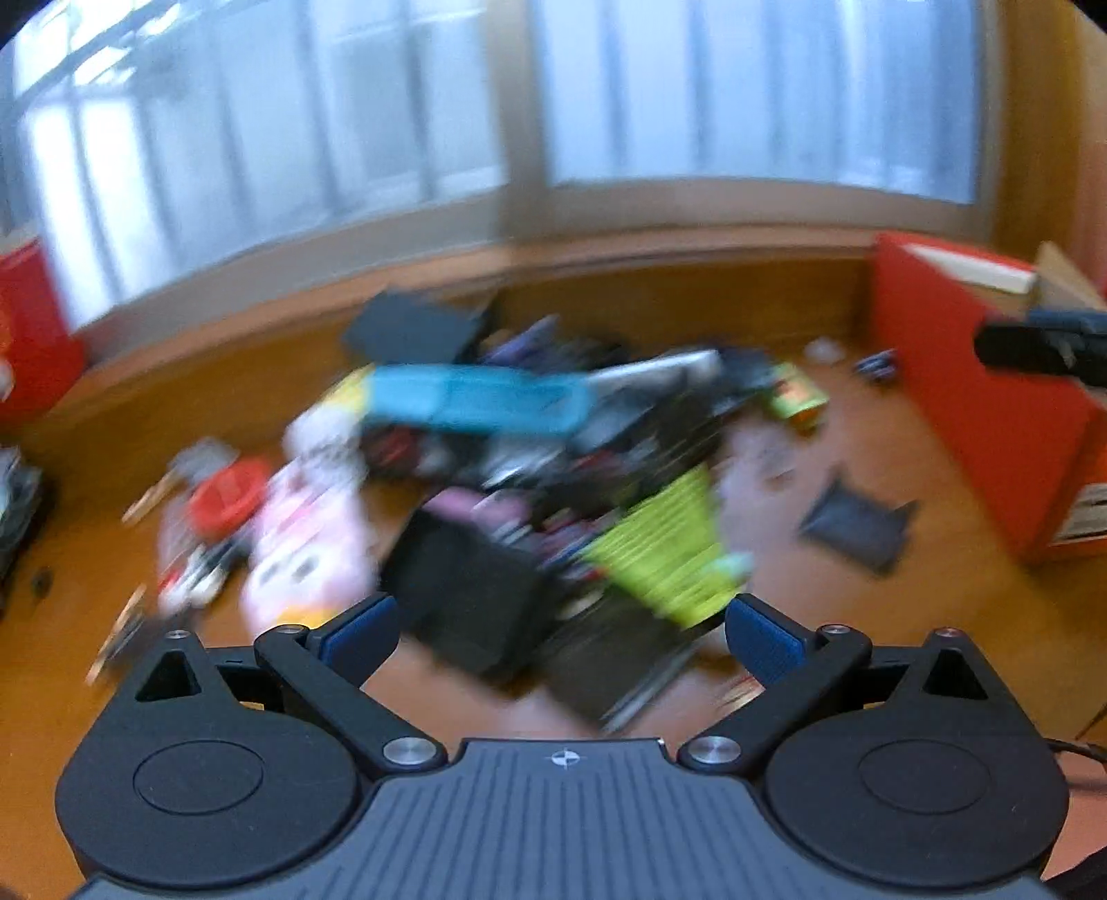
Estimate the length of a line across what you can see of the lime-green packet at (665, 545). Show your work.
True span ≈ 6.2 cm
Edge pixels: (638, 504), (711, 616)
Span in pixels = √((711 − 638)² + (616 − 504)²) = 134 px
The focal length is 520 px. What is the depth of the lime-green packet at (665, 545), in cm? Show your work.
Depth = focal length × true span ÷ span in pixels = 520 × 6.2 ÷ 134 = 24.1 cm
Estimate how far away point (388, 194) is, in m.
0.53
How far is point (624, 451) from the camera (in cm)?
28.6
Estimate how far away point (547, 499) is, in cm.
27.2
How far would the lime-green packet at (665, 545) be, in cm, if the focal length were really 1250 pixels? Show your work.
Depth = focal length × true span ÷ span in pixels = 1250 × 6.2 ÷ 134 = 57.8 cm
